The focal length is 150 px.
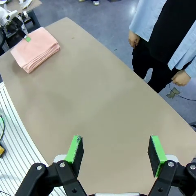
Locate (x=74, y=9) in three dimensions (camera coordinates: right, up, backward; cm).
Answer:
(-47.2, 164.5, -242.2)

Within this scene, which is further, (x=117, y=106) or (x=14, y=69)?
(x=14, y=69)

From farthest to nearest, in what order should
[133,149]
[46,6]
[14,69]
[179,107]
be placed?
[46,6]
[179,107]
[14,69]
[133,149]

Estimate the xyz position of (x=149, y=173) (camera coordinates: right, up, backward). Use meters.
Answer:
(0.205, -0.310, -0.523)

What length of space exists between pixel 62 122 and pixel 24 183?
564mm

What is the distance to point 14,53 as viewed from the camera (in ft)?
2.404

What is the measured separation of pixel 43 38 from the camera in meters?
0.776

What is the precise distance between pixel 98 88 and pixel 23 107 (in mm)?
382

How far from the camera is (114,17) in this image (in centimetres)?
230.7

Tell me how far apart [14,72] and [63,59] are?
1.003ft

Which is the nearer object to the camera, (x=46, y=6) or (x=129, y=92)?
(x=129, y=92)

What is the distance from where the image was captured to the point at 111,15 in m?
2.337

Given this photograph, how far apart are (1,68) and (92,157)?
763 mm

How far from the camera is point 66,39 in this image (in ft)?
2.811

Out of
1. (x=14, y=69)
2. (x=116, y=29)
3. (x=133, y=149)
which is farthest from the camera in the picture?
(x=116, y=29)

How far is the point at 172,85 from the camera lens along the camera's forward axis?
1707 mm

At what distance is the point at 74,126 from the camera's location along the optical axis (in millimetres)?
624

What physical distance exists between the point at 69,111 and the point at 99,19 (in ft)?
6.989

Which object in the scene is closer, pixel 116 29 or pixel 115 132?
pixel 115 132

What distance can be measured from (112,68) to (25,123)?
1.679 ft

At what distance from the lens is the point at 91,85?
0.709 meters

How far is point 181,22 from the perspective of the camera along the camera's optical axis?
0.501m

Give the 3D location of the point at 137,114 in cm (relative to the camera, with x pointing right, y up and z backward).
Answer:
(17.5, -7.4, -64.0)
